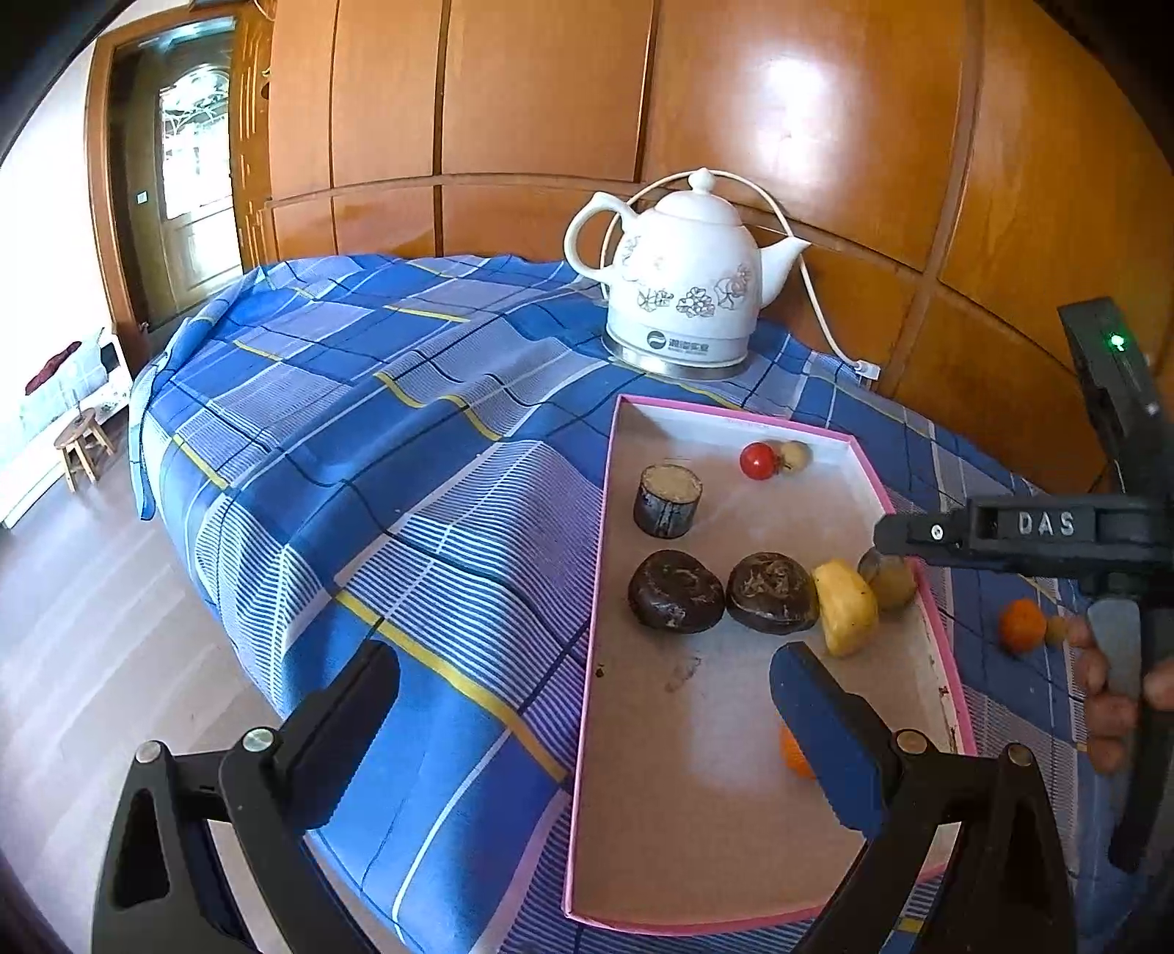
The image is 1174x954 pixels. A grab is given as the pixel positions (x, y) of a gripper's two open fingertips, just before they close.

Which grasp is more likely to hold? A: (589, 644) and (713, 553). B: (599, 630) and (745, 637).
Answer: A

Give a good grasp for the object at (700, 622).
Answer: [[624, 547], [729, 670]]

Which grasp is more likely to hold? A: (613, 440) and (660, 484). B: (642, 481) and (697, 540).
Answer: B

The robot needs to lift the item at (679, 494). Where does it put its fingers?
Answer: [[617, 498], [711, 524]]

